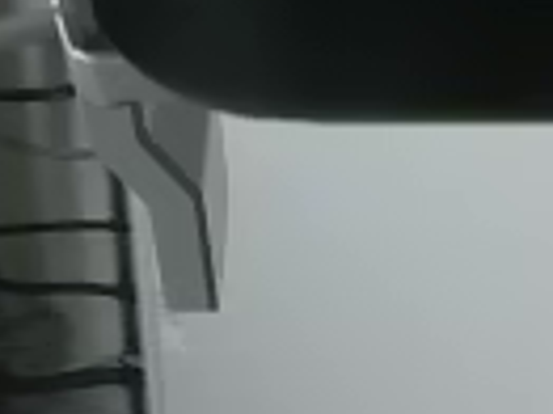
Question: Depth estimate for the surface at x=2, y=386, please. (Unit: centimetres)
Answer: 210.6

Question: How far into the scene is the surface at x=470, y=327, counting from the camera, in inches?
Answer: 59.6

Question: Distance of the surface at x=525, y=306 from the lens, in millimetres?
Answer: 1466

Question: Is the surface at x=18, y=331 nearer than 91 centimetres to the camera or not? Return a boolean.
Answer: false

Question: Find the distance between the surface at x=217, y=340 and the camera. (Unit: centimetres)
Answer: 172.9

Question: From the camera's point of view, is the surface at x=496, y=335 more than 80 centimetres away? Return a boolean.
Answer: true

